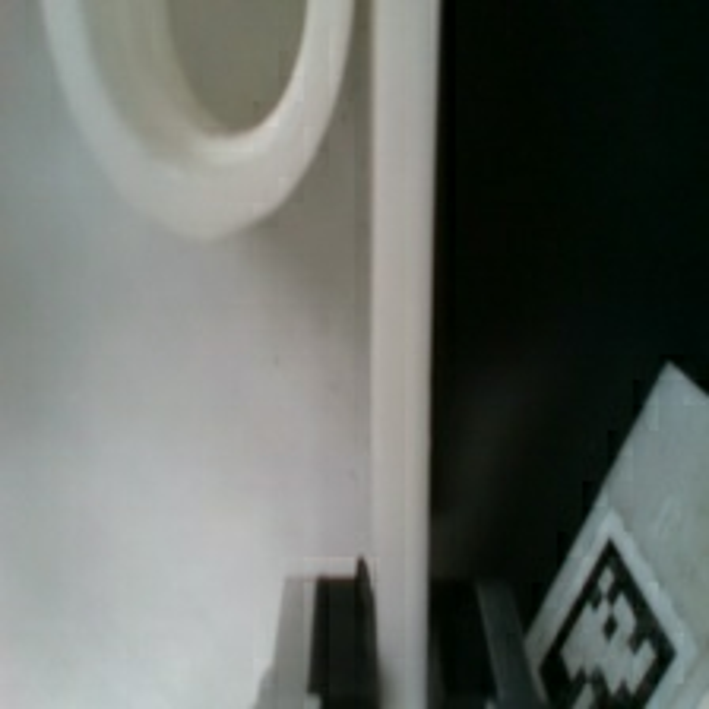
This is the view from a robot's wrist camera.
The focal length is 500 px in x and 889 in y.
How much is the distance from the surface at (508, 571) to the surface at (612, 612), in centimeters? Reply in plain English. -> From the surface at (508, 571) to the surface at (612, 612) it is 1.9 centimeters.
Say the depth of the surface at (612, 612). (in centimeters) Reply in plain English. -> The range from the camera to the surface at (612, 612) is 9.0 centimeters.
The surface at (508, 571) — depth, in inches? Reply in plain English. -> The z-distance from the camera to the surface at (508, 571) is 4.0 inches.
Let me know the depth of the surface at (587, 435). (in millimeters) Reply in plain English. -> The surface at (587, 435) has a depth from the camera of 96 millimeters.
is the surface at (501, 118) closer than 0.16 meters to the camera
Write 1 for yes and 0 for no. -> 1
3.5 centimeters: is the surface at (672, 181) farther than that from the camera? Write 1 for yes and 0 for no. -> 1
